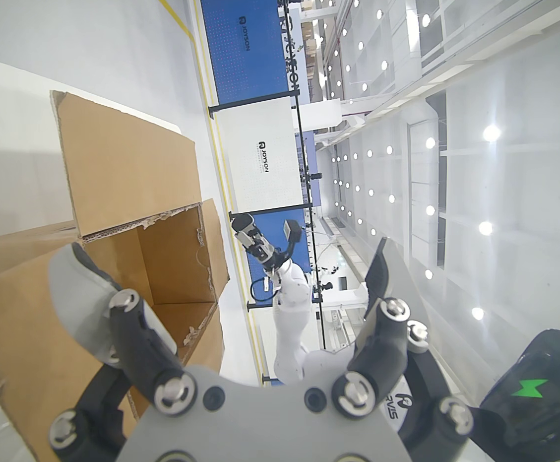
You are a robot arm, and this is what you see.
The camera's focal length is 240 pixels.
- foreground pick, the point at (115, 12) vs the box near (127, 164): box near (127, 164)
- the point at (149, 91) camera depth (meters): 1.672
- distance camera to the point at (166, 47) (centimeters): 199.6
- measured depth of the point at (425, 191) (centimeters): 504.4
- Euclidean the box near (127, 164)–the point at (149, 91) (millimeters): 1905
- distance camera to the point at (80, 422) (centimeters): 6.2
